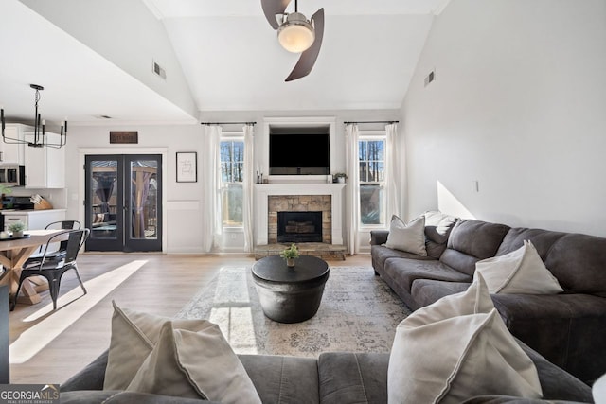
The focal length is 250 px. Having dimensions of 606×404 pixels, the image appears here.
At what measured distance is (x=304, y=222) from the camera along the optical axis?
5.18 metres

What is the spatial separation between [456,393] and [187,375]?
0.65 metres

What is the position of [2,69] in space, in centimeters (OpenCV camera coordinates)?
(-349, -154, 287)

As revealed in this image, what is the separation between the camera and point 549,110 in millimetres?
2111

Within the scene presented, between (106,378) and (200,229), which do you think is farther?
(200,229)

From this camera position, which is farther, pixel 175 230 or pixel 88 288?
pixel 175 230

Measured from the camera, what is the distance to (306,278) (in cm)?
226

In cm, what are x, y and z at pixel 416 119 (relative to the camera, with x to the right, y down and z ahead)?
(205, -149, 448)

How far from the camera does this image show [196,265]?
14.1 feet

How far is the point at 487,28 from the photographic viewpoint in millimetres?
2713

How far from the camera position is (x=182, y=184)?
511 cm

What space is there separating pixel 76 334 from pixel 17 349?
366 mm

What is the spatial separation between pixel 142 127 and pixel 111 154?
0.86 meters

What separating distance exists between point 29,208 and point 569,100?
26.3 ft

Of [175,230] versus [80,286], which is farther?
[175,230]

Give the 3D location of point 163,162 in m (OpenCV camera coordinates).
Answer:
(-2.88, -0.82, 5.09)

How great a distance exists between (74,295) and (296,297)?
291 cm

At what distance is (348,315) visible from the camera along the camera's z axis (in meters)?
2.54

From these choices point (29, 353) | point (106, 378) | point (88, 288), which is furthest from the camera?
point (88, 288)

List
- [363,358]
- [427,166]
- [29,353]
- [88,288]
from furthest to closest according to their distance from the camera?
[427,166] → [88,288] → [29,353] → [363,358]

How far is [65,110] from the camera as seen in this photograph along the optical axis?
4340 millimetres

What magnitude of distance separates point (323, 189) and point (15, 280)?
177 inches

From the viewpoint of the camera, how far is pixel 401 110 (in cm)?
505
